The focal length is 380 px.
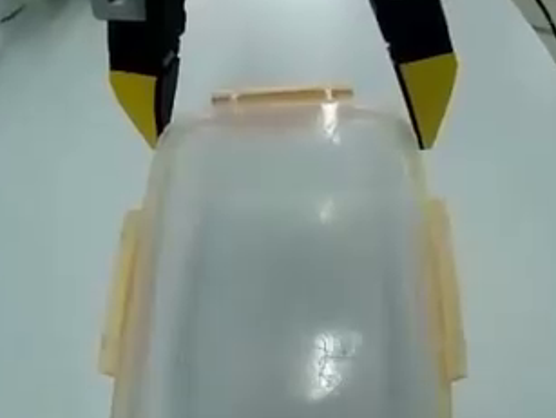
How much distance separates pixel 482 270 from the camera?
18.6 centimetres

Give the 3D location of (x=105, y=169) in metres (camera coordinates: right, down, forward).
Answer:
(-0.123, -0.032, 0.256)

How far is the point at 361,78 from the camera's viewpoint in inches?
10.67

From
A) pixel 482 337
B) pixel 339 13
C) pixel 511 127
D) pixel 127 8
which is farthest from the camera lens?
pixel 339 13

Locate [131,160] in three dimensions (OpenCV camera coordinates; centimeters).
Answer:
(-10.3, -3.7, 25.6)

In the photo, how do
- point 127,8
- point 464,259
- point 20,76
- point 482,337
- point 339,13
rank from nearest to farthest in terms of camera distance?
point 127,8
point 482,337
point 464,259
point 339,13
point 20,76

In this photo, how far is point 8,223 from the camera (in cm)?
24.8

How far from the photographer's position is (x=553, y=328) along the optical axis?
0.163 m

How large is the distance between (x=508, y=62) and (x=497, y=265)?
20.0cm

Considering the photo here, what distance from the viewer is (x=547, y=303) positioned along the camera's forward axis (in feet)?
0.560

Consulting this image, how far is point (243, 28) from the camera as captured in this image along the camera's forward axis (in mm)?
327

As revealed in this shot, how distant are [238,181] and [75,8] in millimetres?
475

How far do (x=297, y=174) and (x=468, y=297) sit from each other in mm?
109

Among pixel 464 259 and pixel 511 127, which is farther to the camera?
pixel 511 127

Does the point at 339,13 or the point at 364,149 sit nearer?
the point at 364,149

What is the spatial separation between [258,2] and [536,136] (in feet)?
0.932

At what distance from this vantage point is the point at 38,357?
7.45 inches

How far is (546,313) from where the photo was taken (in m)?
0.168

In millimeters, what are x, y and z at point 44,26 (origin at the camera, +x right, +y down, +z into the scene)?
(-335, -282, 438)

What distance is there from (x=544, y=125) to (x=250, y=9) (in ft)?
0.925

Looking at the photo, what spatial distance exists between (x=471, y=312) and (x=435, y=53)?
0.131m

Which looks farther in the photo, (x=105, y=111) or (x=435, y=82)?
(x=105, y=111)

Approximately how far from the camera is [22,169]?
276mm
